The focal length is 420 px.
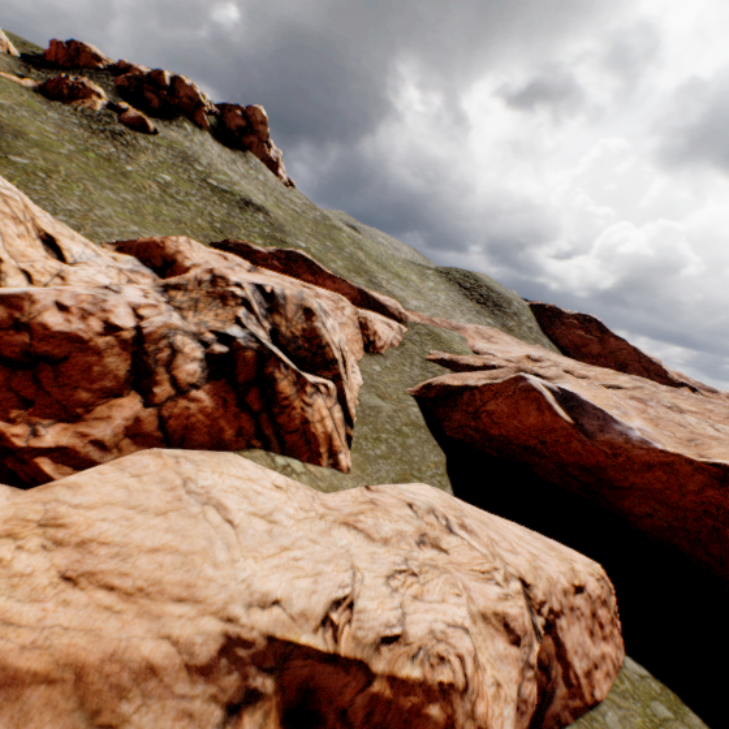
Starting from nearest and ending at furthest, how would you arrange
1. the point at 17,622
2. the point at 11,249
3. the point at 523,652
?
the point at 17,622 → the point at 523,652 → the point at 11,249

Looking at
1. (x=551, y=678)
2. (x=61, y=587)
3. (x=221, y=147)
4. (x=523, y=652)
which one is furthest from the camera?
(x=221, y=147)

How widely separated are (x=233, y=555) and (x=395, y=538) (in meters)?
4.74

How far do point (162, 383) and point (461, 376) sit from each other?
1890cm

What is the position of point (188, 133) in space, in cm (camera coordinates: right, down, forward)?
(-2227, -2919, 5576)

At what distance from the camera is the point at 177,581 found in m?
9.23

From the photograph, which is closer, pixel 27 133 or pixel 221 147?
pixel 27 133

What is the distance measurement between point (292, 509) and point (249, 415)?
13.9 feet

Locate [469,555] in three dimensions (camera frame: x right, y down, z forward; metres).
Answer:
(3.35, 6.08, 12.79)

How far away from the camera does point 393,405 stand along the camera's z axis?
26.0 m

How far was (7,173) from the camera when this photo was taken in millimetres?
28574

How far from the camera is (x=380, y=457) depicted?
68.2ft

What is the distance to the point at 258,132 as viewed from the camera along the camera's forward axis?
66330 mm

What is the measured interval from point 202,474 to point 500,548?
10.1 metres

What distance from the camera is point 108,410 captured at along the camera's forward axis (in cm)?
1274

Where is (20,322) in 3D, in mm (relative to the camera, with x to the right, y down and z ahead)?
(-9483, -1125, 12068)

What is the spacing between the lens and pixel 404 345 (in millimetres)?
35409

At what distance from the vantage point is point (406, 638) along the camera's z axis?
29.1ft

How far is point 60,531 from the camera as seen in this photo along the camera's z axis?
30.6 ft

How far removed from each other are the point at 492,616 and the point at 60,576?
33.2 ft

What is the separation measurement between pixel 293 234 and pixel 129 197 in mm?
16575

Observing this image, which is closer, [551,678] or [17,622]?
[17,622]

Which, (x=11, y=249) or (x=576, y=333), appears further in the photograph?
(x=576, y=333)
